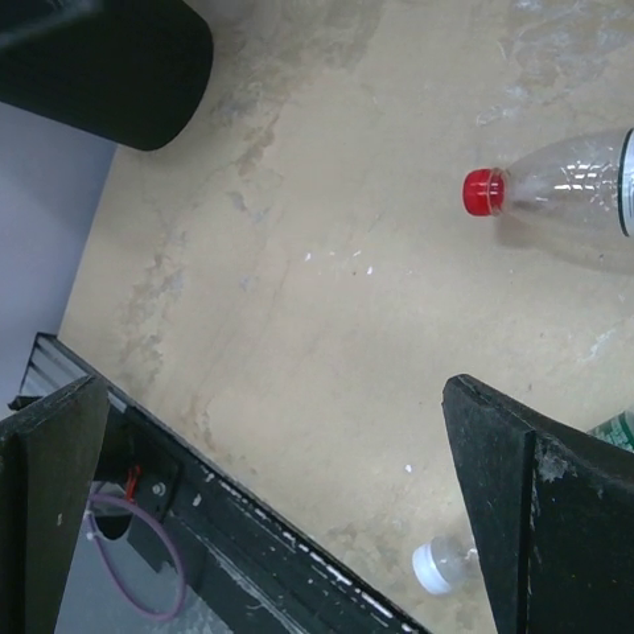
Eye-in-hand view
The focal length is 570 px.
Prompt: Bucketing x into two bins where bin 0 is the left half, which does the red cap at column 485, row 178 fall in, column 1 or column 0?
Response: column 1

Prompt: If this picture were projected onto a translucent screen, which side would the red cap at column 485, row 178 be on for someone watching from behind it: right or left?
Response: left

